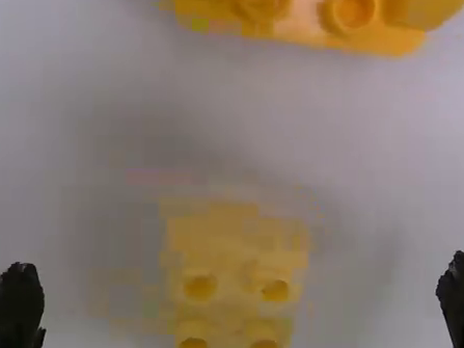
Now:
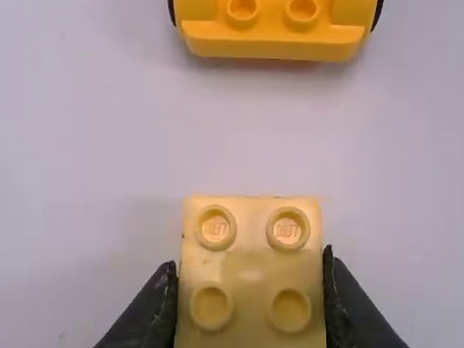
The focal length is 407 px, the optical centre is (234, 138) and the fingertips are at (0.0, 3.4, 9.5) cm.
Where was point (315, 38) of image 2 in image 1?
[357, 42]
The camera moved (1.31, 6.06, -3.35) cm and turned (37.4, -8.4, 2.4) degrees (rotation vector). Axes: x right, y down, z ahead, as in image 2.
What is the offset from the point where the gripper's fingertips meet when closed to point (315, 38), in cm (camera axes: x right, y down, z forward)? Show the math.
Same point in image 1: (357, 42)
Lens distortion: small
With the camera's turn undone = (357, 42) rotated by (-37.4, 8.4, -2.4) degrees = (439, 316)
Parallax in y = 316 - 38 = 278 px
Pixels from centre = 316 - 138 = 178 px
Depth = (focal length * move down - pixels from centre * move ahead) / parallax = (407 * 6.06 - 178 * (-3.35)) / 278 = (2466.42 - (-596.3)) / 278 = 3062.72 / 278 = 11.0 cm
Right of the camera = (x - centre x) * depth / focal length = (315 - 234) * 11.0 / 407 = 2.2 cm
Down from the camera = (y - centre y) * depth / focal length = (38 - 138) * 11.0 / 407 = -2.7 cm
Offset = (right, down, depth) - fingertips = (2.2, -2.7, 11.0) - (0.0, 3.4, 9.5) = (2.2, -6.1, 1.5) cm
Is that point where the fingertips would close? no
